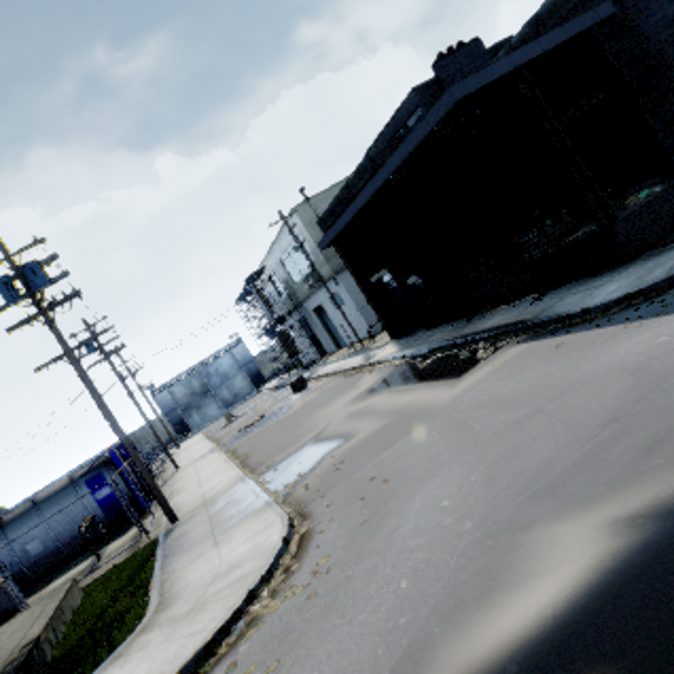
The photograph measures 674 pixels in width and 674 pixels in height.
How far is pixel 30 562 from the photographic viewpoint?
26584mm

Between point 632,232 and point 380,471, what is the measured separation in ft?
29.8

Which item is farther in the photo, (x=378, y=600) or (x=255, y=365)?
(x=255, y=365)

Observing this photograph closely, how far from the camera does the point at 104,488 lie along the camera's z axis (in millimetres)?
27375

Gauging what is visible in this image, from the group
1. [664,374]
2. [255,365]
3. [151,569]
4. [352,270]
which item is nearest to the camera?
[664,374]

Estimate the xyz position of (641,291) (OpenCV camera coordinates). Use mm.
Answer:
(6035, -912, 13414)

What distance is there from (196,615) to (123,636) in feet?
7.91

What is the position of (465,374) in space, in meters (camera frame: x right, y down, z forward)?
(3.17, 0.91, 16.79)

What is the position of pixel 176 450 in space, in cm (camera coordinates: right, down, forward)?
(-1346, 949, 5731)

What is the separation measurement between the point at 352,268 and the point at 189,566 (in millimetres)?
21552

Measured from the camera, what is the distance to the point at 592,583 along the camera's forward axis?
561 centimetres

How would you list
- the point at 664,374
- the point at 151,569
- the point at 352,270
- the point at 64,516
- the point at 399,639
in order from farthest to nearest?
the point at 352,270, the point at 64,516, the point at 151,569, the point at 664,374, the point at 399,639

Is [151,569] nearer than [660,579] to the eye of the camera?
No

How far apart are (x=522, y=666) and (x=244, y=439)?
96.9ft

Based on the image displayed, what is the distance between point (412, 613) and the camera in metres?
6.96

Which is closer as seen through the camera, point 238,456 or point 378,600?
point 378,600

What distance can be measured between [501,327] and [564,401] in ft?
28.3

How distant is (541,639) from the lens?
17.5 ft

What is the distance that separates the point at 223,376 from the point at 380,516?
67.3 metres

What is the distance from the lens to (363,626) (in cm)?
734

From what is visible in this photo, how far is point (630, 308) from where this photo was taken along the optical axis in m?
13.3

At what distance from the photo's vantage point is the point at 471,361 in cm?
1788

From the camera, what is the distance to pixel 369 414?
19464 millimetres
